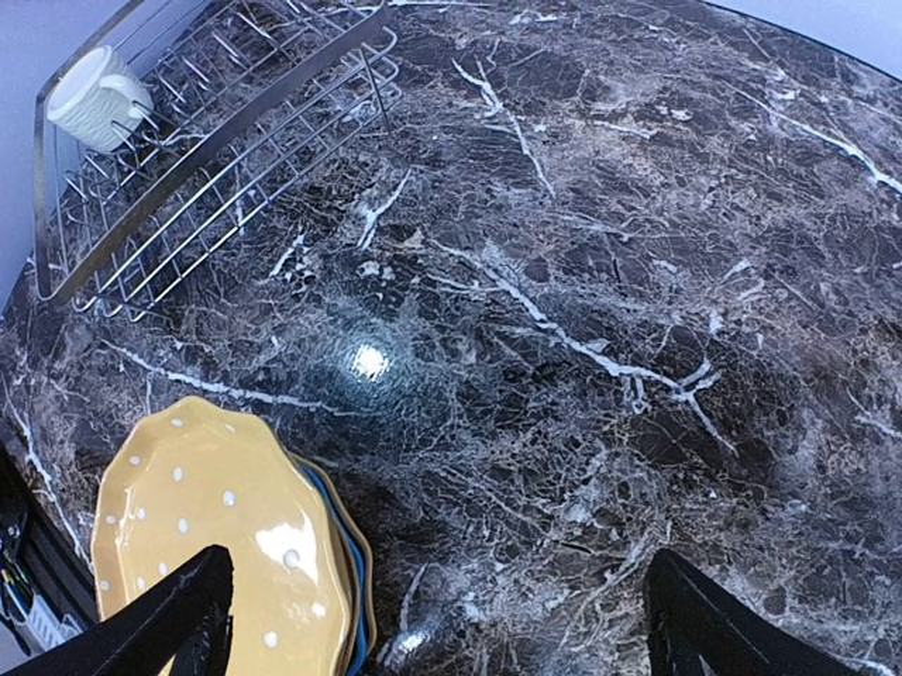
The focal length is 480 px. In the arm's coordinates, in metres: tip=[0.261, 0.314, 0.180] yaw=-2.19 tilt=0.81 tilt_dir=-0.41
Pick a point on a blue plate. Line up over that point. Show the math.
Blue plate: pixel (361, 655)
Spot straight below the gripper: (508, 532)
Offset right in the picture ~ -0.069 m
Offset up in the picture ~ -0.063 m
Picture right, in the arm's axes = (cos(yaw), sin(yaw)) = (cos(-2.19), sin(-2.19)) = (-0.580, -0.814)
Picture up, in the arm's axes = (-sin(yaw), cos(yaw)) = (0.814, -0.580)
Move = offset right * picture right + offset up * picture up = -0.069 * (-0.580, -0.814) + (-0.063) * (0.814, -0.580) = (-0.011, 0.093) m
Target = tip + move = (0.261, 0.314) + (-0.011, 0.093) = (0.250, 0.407) m
Length of the move = sqrt((-0.011)**2 + 0.093**2) = 0.094 m
Lined up already (within 0.02 m)? 0.094 >= 0.02, so no
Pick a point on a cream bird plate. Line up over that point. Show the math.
Cream bird plate: pixel (202, 475)
Spot straight below the gripper: (508, 532)
Offset right in the picture ~ -0.160 m
Offset up in the picture ~ 0.026 m
Picture right, in the arm's axes = (cos(yaw), sin(yaw)) = (cos(-2.19), sin(-2.19)) = (-0.580, -0.814)
Picture up, in the arm's axes = (-sin(yaw), cos(yaw)) = (0.814, -0.580)
Move = offset right * picture right + offset up * picture up = -0.160 * (-0.580, -0.814) + 0.026 * (0.814, -0.580) = (0.114, 0.115) m
Target = tip + move = (0.261, 0.314) + (0.114, 0.115) = (0.375, 0.429) m
Length of the move = sqrt(0.114**2 + 0.115**2) = 0.162 m
Lined up already (within 0.02 m)? 0.162 >= 0.02, so no
